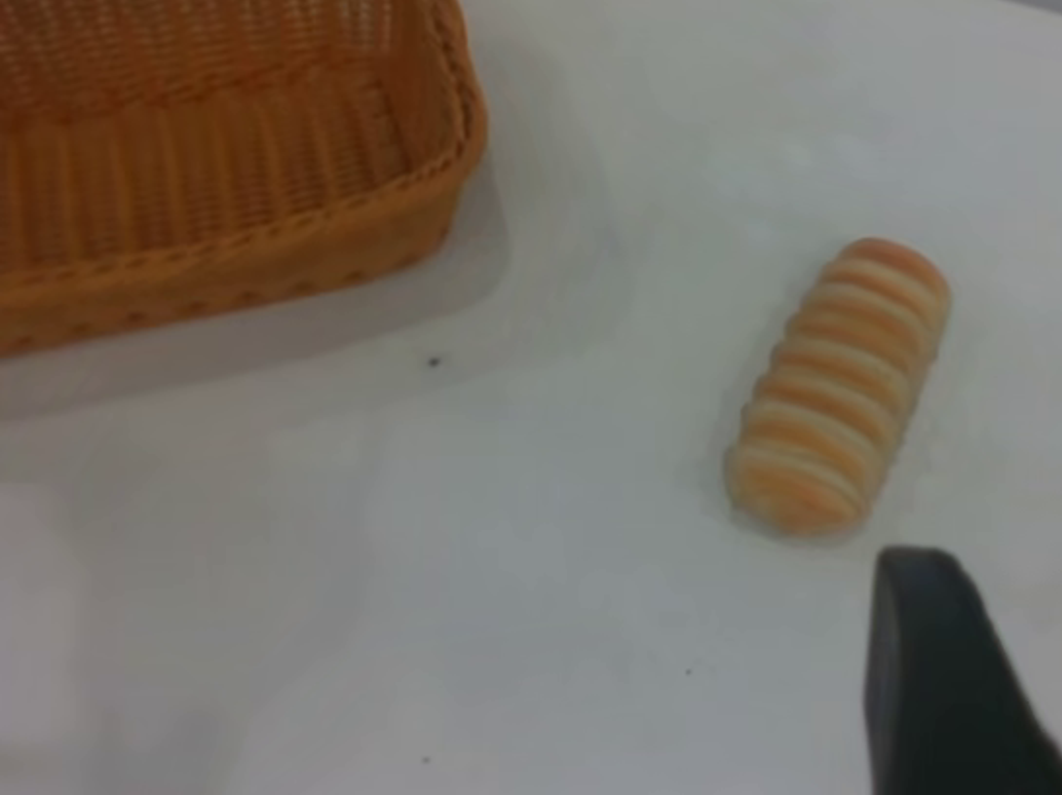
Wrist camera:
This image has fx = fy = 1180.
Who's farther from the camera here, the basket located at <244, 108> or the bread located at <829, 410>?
The basket.

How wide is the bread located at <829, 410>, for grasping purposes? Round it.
0.06 meters.

